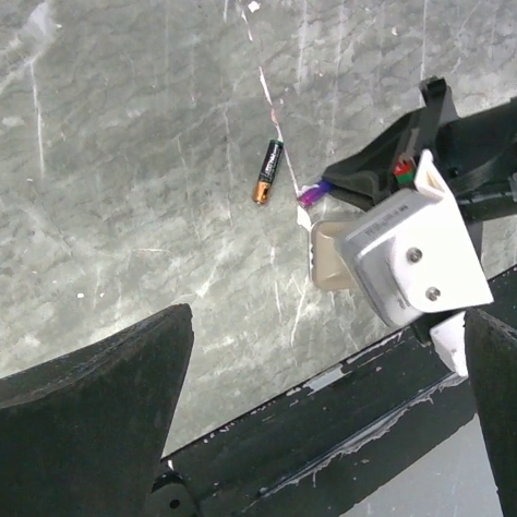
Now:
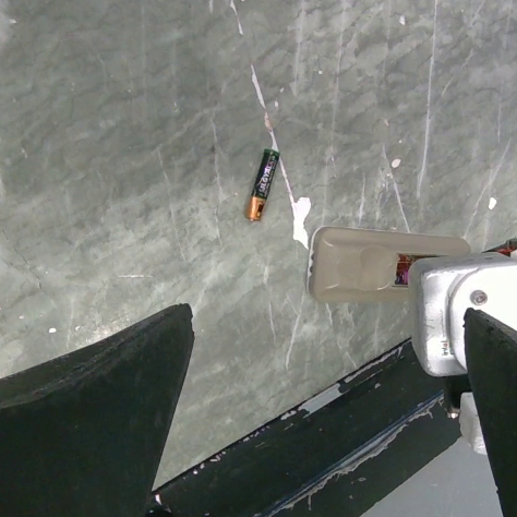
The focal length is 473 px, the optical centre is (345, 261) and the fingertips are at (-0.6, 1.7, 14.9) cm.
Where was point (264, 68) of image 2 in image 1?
[271, 69]
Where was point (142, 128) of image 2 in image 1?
[164, 118]
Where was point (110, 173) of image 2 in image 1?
[135, 157]
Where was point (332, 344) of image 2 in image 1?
[335, 325]
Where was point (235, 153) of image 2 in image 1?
[244, 143]
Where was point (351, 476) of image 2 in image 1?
[354, 456]
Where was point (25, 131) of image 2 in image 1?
[65, 118]
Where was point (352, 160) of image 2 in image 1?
[351, 154]
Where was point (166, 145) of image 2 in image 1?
[184, 134]
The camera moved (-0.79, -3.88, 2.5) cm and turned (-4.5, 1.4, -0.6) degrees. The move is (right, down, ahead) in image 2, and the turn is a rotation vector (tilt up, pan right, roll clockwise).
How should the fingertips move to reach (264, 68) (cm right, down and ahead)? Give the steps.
Match in image 1: (271, 69)
Lens distortion: small
With the camera's turn undone = (271, 69) rotated by (4.5, -1.4, 0.6) degrees = (258, 22)
Shift in y = 22 - 68 = -46 px
Pixels from centre = 22 - 261 = -239 px
Depth = (focal length * move down - pixels from centre * move ahead) / shift = (473 * (-3.88) - (-239) * 2.5) / (-46) = (-1835.24 - (-597.5)) / (-46) = -1237.74 / (-46) = 26.9 cm
Right of the camera = (x - centre x) * depth / focal length = (264 - 345) * 26.9 / 473 = -4.6 cm
Down from the camera = (y - centre y) * depth / focal length = (68 - 261) * 26.9 / 473 = -11.0 cm
Offset = (right, down, depth) - fingertips = (-4.6, -11.0, 26.9) - (-0.6, 1.7, 14.9) = (-4.0, -12.7, 12.0) cm
Would the fingertips close on that exact spot? no
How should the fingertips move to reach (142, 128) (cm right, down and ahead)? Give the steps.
Match in image 1: (164, 118)
Lens distortion: small
With the camera's turn undone = (164, 118) rotated by (4.5, -1.4, 0.6) degrees = (147, 73)
Shift in y = 73 - 128 = -55 px
Pixels from centre = 73 - 261 = -188 px
Depth = (focal length * move down - pixels from centre * move ahead) / shift = (473 * (-3.88) - (-188) * 2.5) / (-55) = (-1835.24 - (-470)) / (-55) = -1365.24 / (-55) = 24.8 cm
Right of the camera = (x - centre x) * depth / focal length = (142 - 345) * 24.8 / 473 = -10.6 cm
Down from the camera = (y - centre y) * depth / focal length = (128 - 261) * 24.8 / 473 = -7.0 cm
Offset = (right, down, depth) - fingertips = (-10.6, -7.0, 24.8) - (-0.6, 1.7, 14.9) = (-10.0, -8.7, 9.9) cm
Would the fingertips close on that exact spot? no
